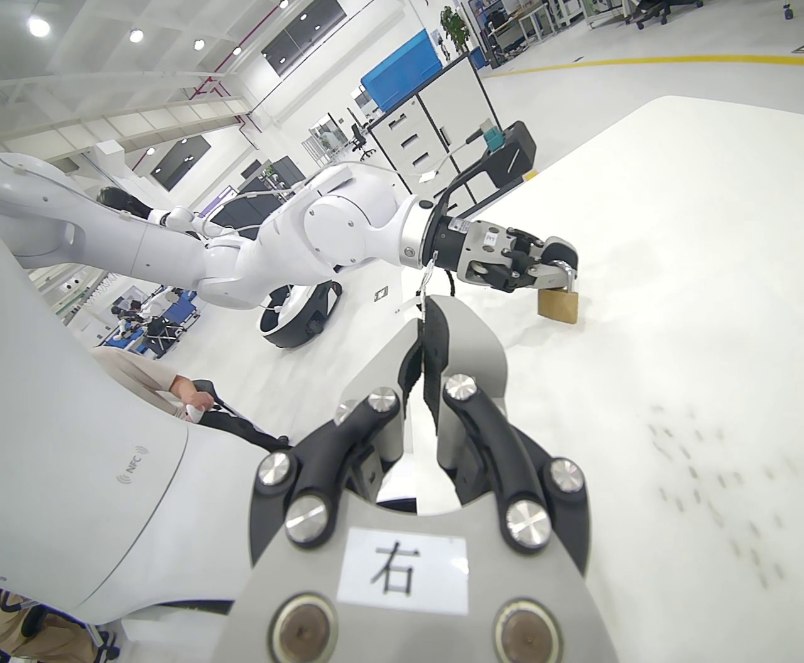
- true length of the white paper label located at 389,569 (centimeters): 2.3
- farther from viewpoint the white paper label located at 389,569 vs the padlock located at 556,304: padlock
